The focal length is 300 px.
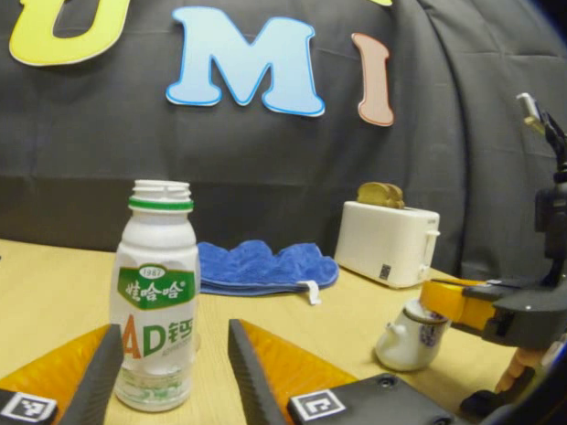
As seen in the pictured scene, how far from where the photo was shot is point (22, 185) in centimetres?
46.5

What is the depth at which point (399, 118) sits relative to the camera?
2.714 ft

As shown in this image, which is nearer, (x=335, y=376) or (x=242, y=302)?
(x=335, y=376)

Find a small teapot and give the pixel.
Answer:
[406,335]

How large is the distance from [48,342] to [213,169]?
0.51m

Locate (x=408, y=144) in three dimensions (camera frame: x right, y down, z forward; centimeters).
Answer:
(41.6, -22.4, 85.2)

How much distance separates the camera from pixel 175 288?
167 millimetres

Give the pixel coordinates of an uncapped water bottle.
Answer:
(154, 295)

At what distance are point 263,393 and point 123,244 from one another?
0.435 feet

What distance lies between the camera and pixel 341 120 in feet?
2.43

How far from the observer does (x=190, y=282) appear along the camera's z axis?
17.7 cm

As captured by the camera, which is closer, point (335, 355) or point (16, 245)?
point (335, 355)

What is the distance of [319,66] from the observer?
0.70 metres

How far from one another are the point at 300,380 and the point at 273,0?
916 millimetres

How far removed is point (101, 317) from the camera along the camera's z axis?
316 millimetres

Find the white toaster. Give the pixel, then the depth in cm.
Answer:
[387, 243], 62.0 cm

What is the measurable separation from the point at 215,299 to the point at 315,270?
0.739 feet

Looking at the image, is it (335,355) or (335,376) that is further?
(335,355)

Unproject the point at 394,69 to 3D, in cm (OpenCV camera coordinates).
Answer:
(41.6, -49.4, 81.1)

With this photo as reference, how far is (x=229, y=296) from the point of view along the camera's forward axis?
0.48 meters
